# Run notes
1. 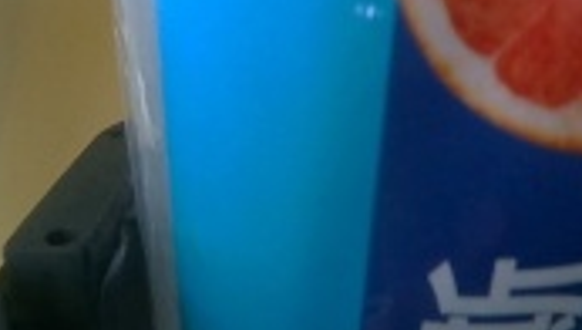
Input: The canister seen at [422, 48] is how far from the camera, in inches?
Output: Depth: 2.2 inches.
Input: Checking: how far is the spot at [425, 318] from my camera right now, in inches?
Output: 2.5 inches from the camera.
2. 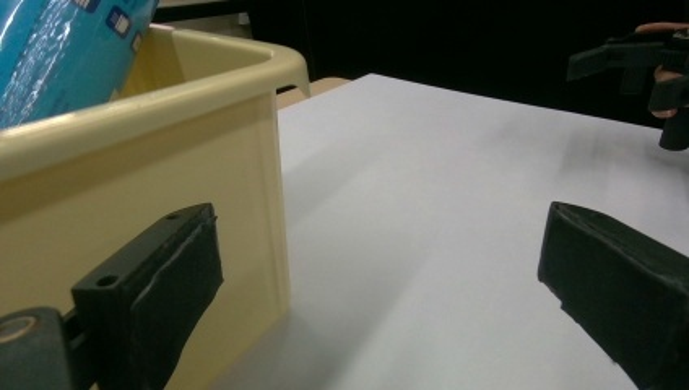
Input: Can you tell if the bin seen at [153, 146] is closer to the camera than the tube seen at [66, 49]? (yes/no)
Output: Yes.
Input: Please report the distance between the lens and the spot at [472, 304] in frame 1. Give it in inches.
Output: 2.5 inches or so.
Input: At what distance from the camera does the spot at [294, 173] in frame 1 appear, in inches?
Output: Its depth is about 2.4 inches.
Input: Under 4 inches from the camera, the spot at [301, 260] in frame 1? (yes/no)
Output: Yes.
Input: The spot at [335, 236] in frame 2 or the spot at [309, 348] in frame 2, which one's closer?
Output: Going with the spot at [309, 348] in frame 2.
